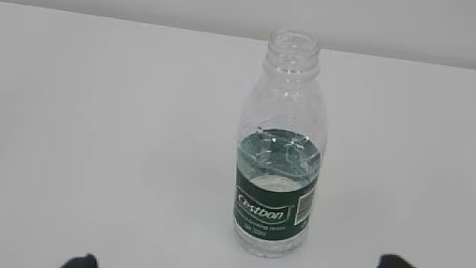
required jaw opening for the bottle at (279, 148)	5.6 cm
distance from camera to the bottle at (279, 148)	32.4 cm
